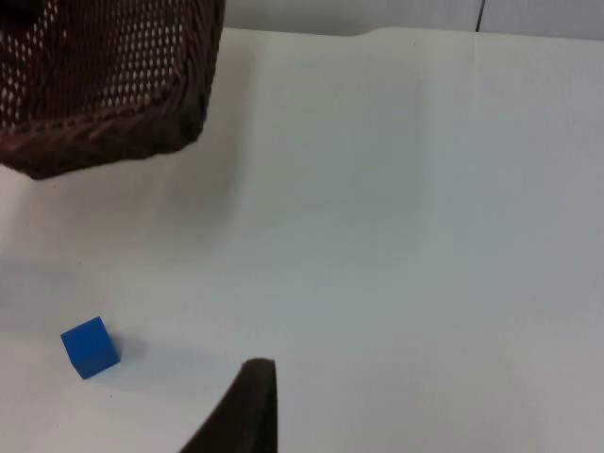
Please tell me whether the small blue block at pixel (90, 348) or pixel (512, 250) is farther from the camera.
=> I'd go with pixel (512, 250).
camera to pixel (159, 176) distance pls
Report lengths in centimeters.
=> 56.1cm or so.
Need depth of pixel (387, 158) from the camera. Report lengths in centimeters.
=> Roughly 57.2cm from the viewpoint.
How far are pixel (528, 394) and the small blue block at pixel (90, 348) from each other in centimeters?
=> Approximately 30.9cm.
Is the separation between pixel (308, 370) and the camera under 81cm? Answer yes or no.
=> yes
